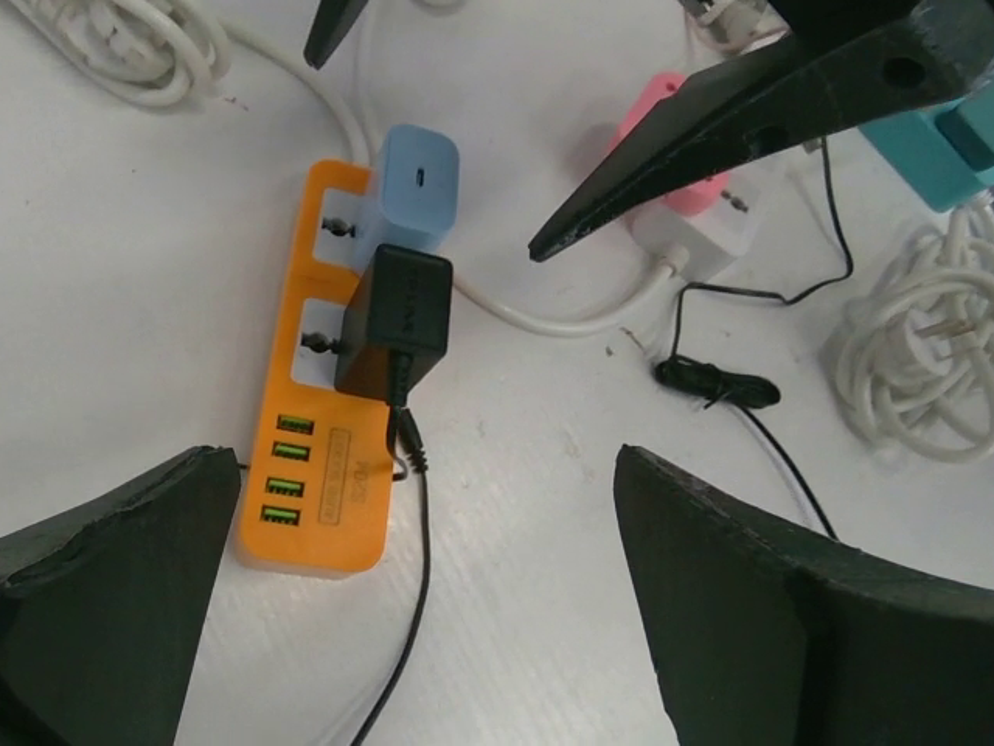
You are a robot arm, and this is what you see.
Q: Which sits closer to the frame's left border: the teal adapter seen at 985,131 or the light blue adapter seen at 421,179?
(A) the light blue adapter
(B) the teal adapter
A: A
Q: If this photo were mirrored horizontally, which would appear on the right, the black adapter plug seen at 395,319 or the teal adapter seen at 985,131?
(A) the black adapter plug
(B) the teal adapter
A: A
Q: Suppose one were moved onto the camera's line of sight to the other, both keeping their distances. Which of the light blue adapter seen at 421,179 or the teal adapter seen at 985,131 would do the blocking?
(A) the teal adapter
(B) the light blue adapter
A: B
